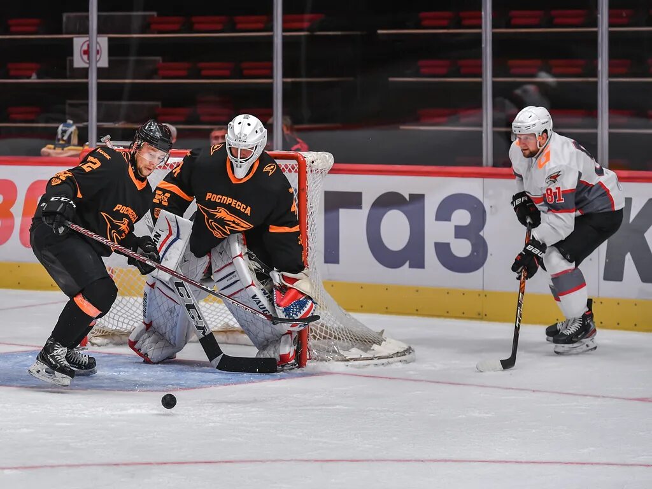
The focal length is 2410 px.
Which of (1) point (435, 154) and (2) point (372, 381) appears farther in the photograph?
(1) point (435, 154)

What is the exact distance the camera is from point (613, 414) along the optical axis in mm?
8141

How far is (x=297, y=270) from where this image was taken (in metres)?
9.45

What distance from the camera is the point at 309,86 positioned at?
18.6 m

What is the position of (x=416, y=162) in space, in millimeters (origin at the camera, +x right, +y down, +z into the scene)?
(643, -580, 17094)

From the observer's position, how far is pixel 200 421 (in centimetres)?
771

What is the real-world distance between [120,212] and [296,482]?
278 cm

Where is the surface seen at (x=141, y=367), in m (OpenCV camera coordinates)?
(-0.74, 0.49, 9.71)

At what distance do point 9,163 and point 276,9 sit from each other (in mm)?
1872

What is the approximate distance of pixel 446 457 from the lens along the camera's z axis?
6863 mm

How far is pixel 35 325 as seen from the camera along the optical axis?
11812 millimetres

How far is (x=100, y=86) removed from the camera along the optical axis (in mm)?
15711

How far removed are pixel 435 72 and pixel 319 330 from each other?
833cm

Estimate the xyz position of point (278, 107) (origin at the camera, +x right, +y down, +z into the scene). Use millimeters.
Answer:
(-292, -843, 14812)

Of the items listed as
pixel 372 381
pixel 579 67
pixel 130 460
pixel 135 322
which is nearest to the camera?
pixel 130 460

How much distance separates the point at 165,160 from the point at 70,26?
9.47 metres

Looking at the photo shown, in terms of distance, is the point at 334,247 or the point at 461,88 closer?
the point at 334,247

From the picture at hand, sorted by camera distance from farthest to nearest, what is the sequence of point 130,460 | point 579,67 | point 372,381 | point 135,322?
point 579,67
point 135,322
point 372,381
point 130,460

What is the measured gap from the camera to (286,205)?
936cm

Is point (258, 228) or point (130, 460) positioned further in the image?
point (258, 228)

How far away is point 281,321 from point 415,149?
327 inches

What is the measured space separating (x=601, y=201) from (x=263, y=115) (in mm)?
8436

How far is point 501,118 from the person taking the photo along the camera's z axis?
1551 cm
